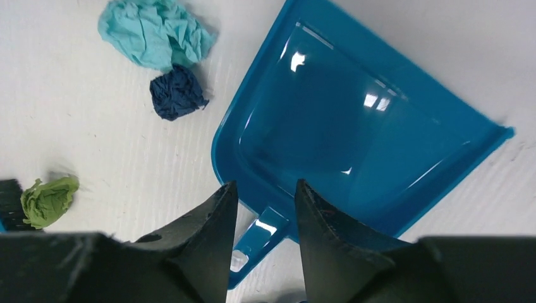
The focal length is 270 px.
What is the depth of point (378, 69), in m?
0.141
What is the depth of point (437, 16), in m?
0.128
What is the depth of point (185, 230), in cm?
7.8
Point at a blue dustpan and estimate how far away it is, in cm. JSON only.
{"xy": [343, 120], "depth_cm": 15.4}
